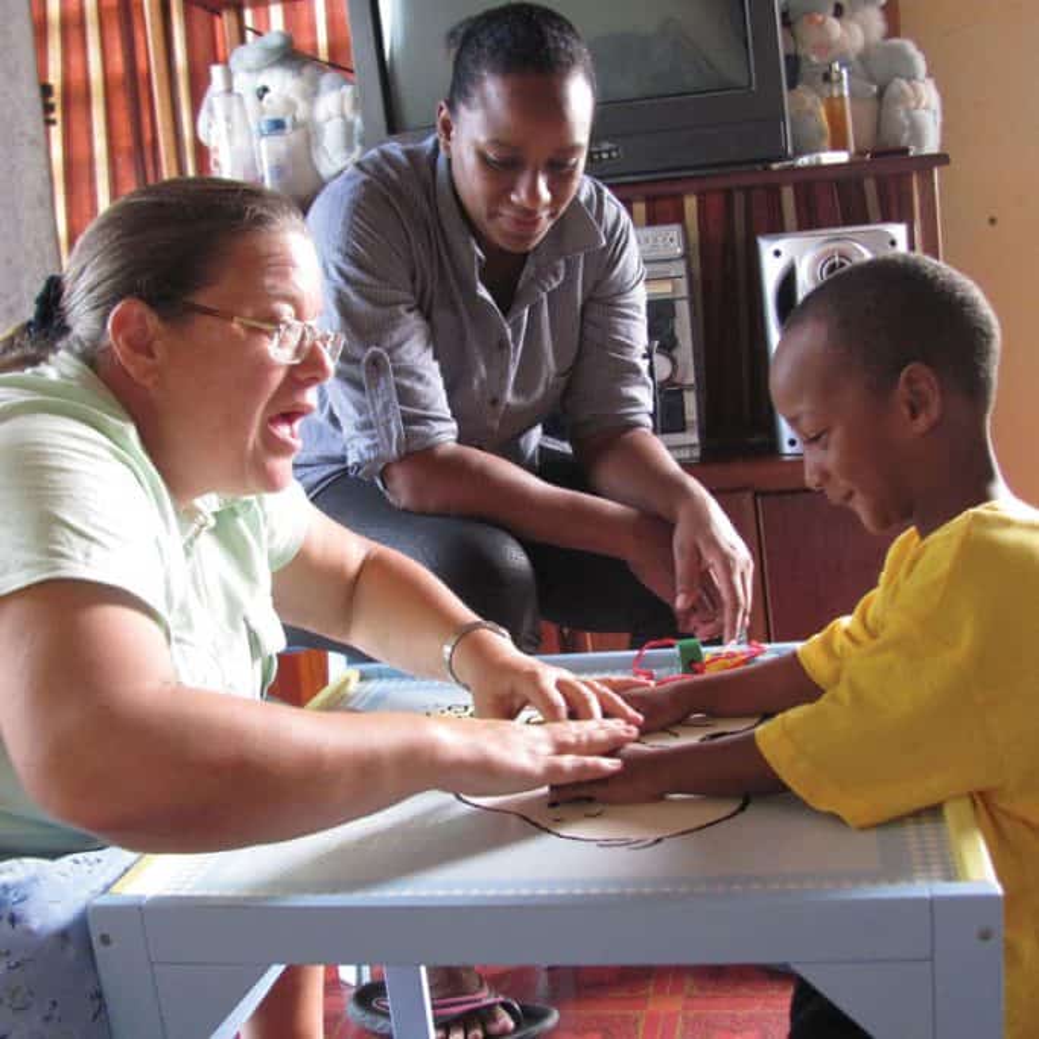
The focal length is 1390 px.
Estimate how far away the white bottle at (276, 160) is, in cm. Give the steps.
Edges: (273, 116), (276, 191)
True span ≈ 15.9 cm
Span in pixels = √((276 − 273)² + (191 − 116)²) = 75 px
Depth = focal length × true span ÷ span in pixels = 1390 × 15.9 ÷ 75 = 294.7 cm
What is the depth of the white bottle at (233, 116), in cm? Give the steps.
Edges: (220, 64), (237, 180)
True span ≈ 25.4 cm
Span in pixels = √((237 − 220)² + (180 − 64)²) = 117 px
Depth = focal length × true span ÷ span in pixels = 1390 × 25.4 ÷ 117 = 301.8 cm
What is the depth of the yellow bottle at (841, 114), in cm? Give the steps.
Edges: (834, 61), (842, 152)
True span ≈ 18.5 cm
Span in pixels = √((842 − 834)² + (152 − 61)²) = 91 px
Depth = focal length × true span ÷ span in pixels = 1390 × 18.5 ÷ 91 = 282.6 cm
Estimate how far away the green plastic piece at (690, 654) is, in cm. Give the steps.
Edges: (690, 638), (690, 674)
True span ≈ 3.6 cm
Span in pixels = 674 − 638 = 36 px
Depth = focal length × true span ÷ span in pixels = 1390 × 3.6 ÷ 36 = 139.0 cm
